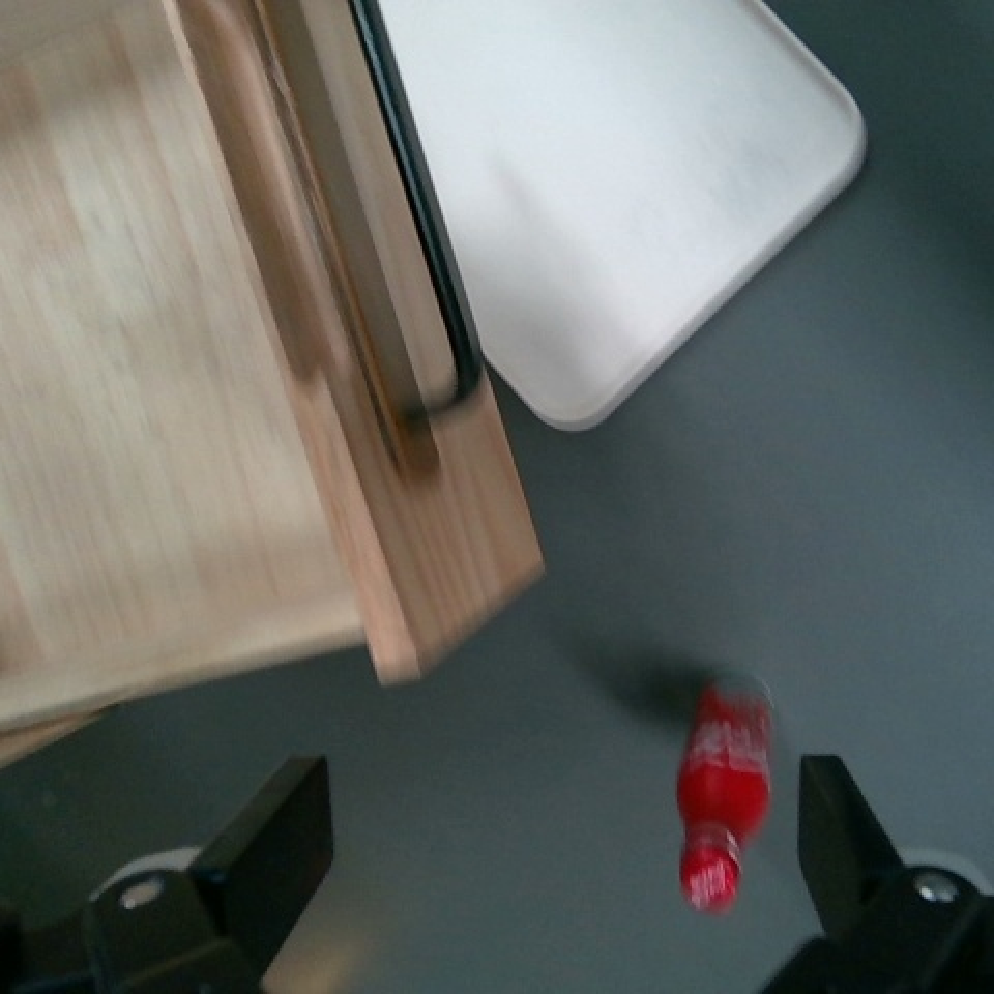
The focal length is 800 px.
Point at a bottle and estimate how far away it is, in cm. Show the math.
Location: (727, 754)
Endpoints: (677, 793), (768, 796)
Size in the image = √((768 − 677)² + (796 − 793)²) = 91 px
Real size ≈ 5.0 cm
Distance = focal length × real size / size in the image = 800 × 5.0 / 91 = 44.0 cm
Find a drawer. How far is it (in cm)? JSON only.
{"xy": [212, 471], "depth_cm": 33.8}
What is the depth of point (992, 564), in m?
0.498
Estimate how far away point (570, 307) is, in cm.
52.8
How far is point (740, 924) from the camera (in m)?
0.581
